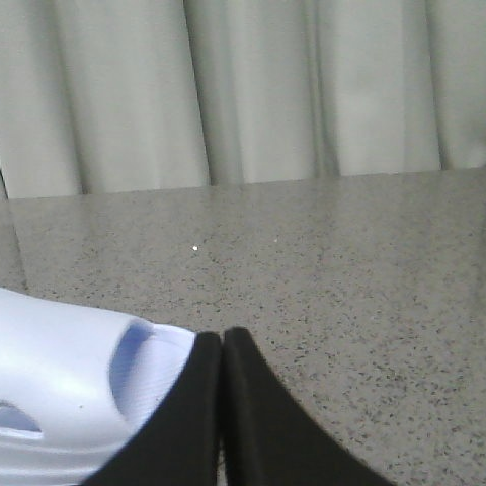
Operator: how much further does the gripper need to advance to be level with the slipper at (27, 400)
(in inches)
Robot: 2.8 in
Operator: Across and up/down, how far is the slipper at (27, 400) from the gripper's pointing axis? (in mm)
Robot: 80 mm left; 66 mm down
